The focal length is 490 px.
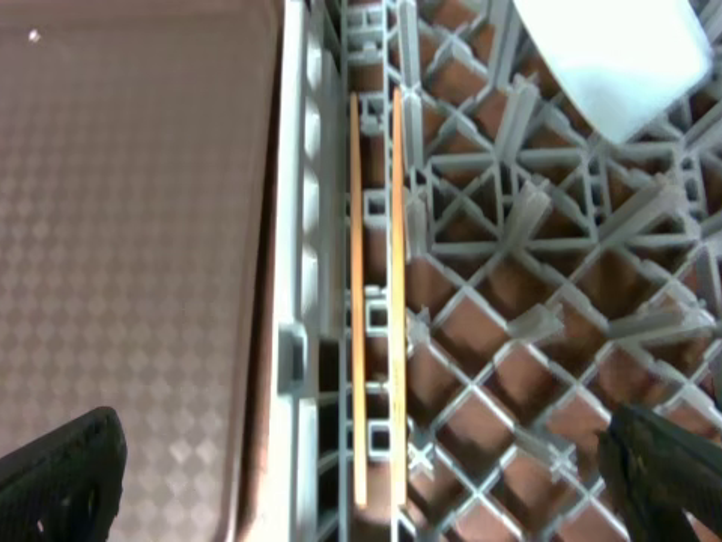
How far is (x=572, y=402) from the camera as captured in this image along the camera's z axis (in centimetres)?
26.9

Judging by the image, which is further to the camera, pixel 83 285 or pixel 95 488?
pixel 83 285

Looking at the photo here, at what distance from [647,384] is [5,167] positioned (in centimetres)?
45.2

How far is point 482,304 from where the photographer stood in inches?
10.69

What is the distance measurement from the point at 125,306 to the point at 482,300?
22.7 cm

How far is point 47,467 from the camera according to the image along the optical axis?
2.82 inches

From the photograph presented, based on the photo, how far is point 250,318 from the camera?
11.90 inches

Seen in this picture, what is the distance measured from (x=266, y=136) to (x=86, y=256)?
149 millimetres

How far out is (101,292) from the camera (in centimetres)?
32.4

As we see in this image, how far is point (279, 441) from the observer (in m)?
0.19

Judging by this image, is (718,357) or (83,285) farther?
(83,285)

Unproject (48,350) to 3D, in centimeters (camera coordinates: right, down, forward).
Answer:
(-20.8, 5.3, 32.0)

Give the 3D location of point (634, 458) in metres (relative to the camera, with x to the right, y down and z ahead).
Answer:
(0.048, 0.033, 0.086)

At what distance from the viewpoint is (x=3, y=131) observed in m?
0.36

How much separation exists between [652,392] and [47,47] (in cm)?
48.3

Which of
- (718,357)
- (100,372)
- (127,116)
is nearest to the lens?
(718,357)

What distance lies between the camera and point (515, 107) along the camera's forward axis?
23.0 cm
